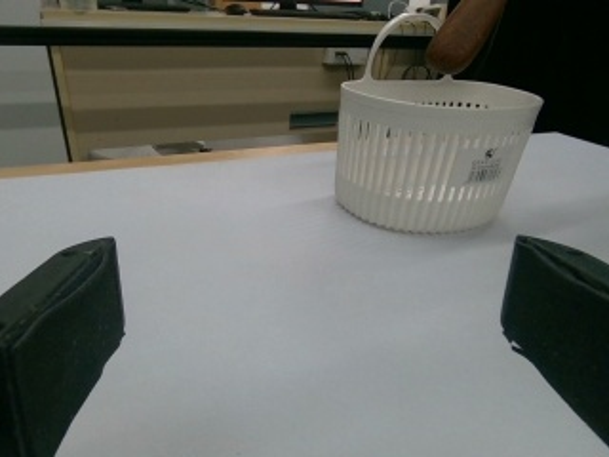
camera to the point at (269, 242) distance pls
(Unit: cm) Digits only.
31.0
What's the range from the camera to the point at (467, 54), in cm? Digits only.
28.1
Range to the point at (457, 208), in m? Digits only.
0.329
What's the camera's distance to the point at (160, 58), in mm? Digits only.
1296
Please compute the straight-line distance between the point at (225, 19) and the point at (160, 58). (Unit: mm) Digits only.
248
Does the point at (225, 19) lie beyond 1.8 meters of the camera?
Nope.
